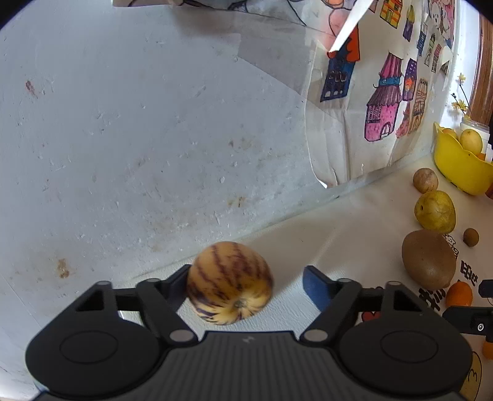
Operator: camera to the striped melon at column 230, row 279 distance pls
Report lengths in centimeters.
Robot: 11.7
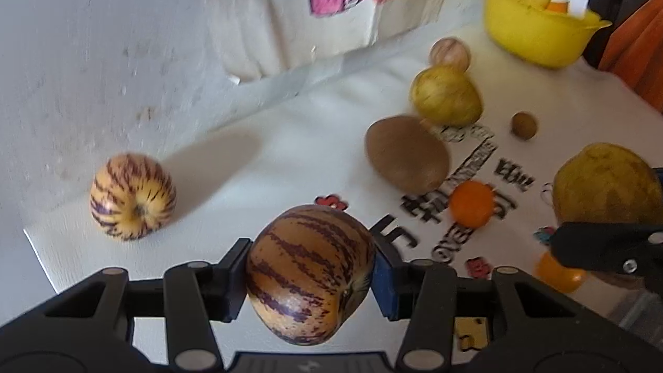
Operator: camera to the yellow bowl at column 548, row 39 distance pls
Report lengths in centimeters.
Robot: 44.3
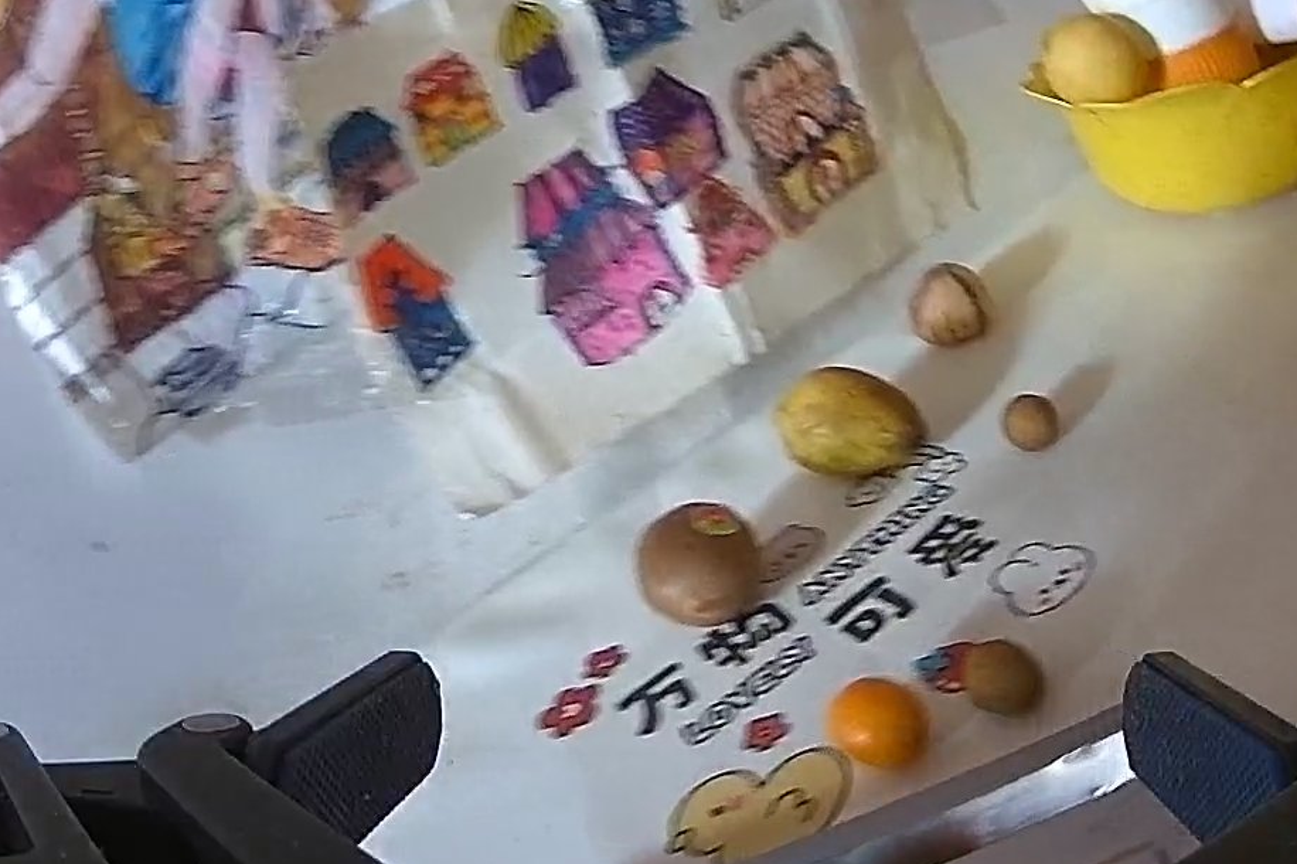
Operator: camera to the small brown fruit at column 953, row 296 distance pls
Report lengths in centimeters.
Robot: 58.2
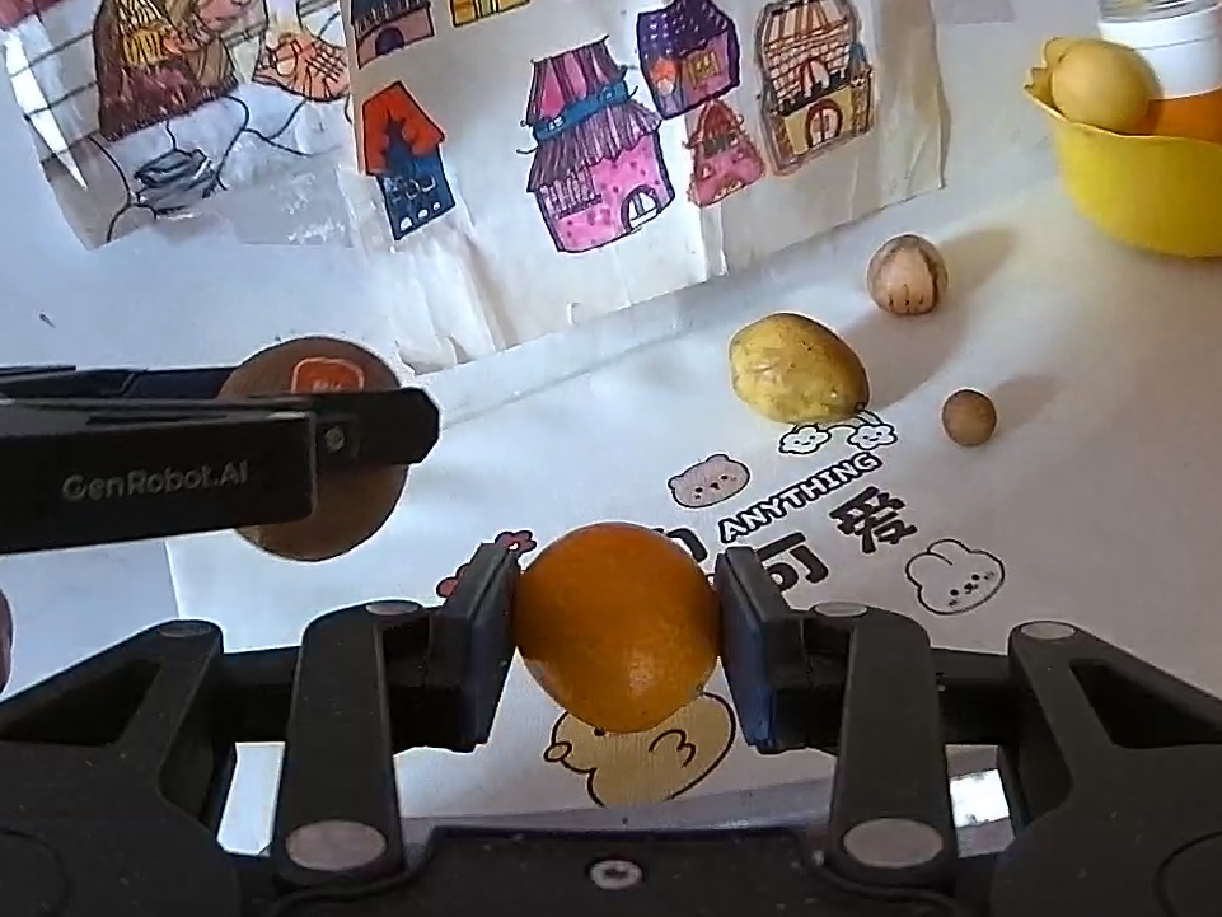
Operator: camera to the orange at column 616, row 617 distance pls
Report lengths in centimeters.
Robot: 12.5
